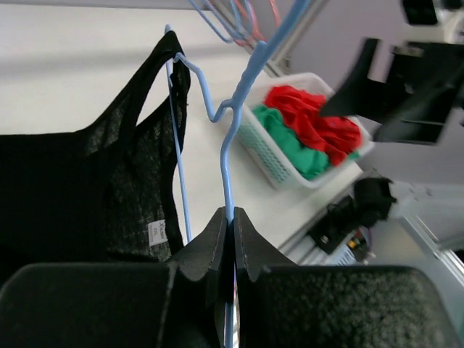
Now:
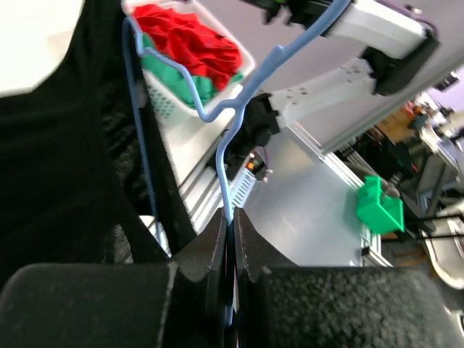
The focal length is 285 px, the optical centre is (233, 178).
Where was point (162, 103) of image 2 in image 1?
[279, 169]
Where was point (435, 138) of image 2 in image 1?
out of view
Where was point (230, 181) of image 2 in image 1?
[327, 255]
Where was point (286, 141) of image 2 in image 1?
[395, 227]
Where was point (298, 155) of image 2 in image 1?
[407, 245]
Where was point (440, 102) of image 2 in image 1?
out of view
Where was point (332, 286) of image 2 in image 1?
on the gripper
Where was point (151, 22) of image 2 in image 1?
[284, 100]
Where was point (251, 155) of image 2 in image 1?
[354, 234]
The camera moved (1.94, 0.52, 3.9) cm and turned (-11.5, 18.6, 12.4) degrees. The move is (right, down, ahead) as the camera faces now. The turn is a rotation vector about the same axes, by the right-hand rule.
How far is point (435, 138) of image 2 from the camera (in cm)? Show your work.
Same point in image 1: out of view, so can't triangulate
Depth: about 181.3 cm
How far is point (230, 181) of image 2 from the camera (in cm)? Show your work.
Same point in image 1: (327, 255)
Lens distortion: small
Without the rotation = (327, 255) rotated by (11.5, -18.6, -12.4) degrees = (238, 183)
Disparity in x = 238 - 230 = 8 px, too small to triangulate
Depth: about 62.1 cm
